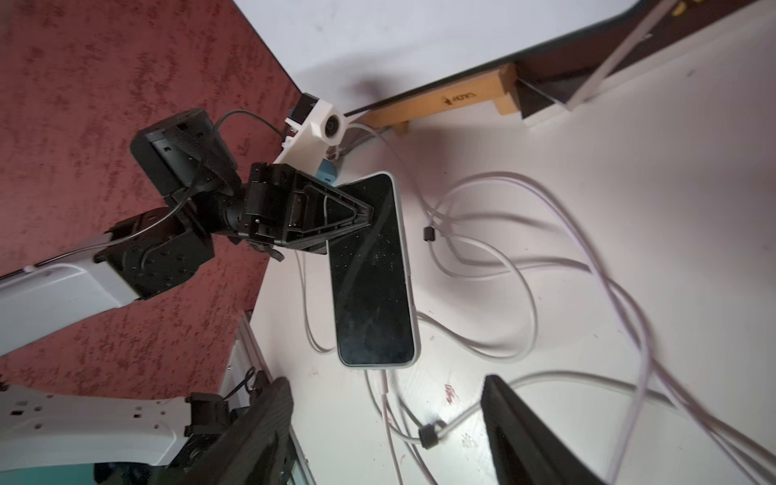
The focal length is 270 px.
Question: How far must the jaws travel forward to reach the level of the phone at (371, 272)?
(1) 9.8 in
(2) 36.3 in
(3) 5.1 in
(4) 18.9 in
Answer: (3)

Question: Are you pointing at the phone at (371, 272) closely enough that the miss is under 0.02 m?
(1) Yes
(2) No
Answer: (2)

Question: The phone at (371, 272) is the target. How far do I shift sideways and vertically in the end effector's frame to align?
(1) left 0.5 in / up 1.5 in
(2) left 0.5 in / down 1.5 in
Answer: (2)

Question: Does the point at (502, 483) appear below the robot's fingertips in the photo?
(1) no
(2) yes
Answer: (2)

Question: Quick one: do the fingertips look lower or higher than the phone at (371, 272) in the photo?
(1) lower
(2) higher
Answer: (1)

